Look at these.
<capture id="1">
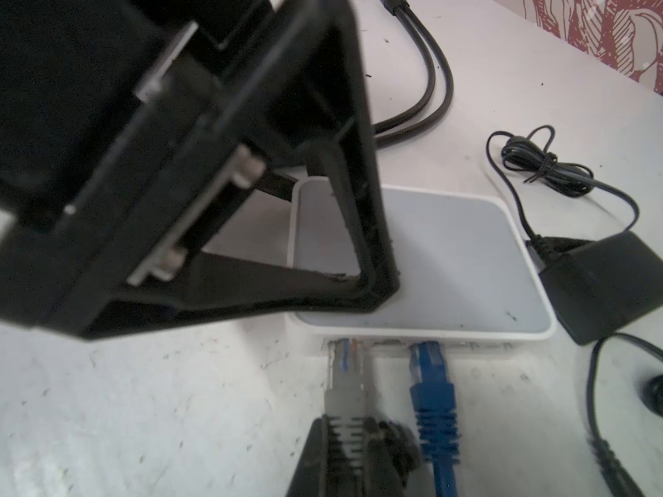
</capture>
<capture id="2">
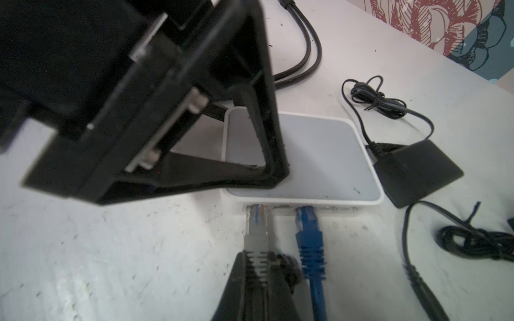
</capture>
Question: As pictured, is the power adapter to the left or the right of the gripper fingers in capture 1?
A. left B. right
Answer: B.

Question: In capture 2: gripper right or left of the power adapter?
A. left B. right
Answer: A.

